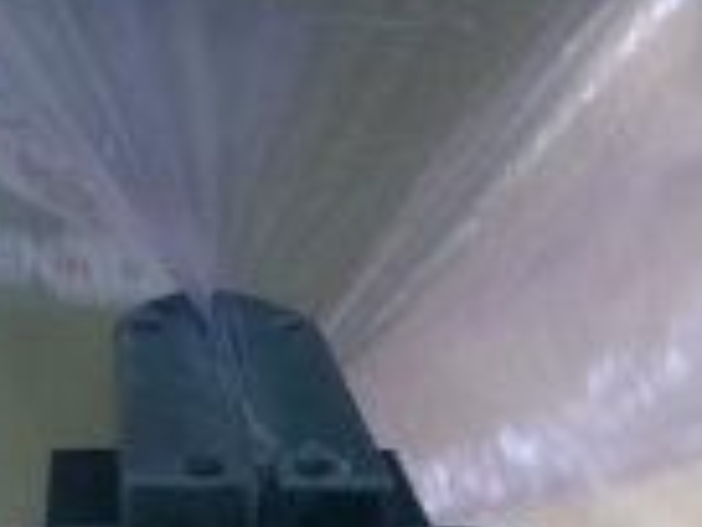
Give the depth of the point at (152,472) relative to the camera. (Unit: m) 0.080 m from the camera.
Give the depth of the point at (69,333) relative to the camera. (Unit: m) 0.147 m from the camera.
Give the depth of the point at (317,415) relative to the camera. (Unit: m) 0.090 m from the camera.
Give the depth of the point at (183,441) relative to the camera. (Unit: m) 0.084 m from the camera.
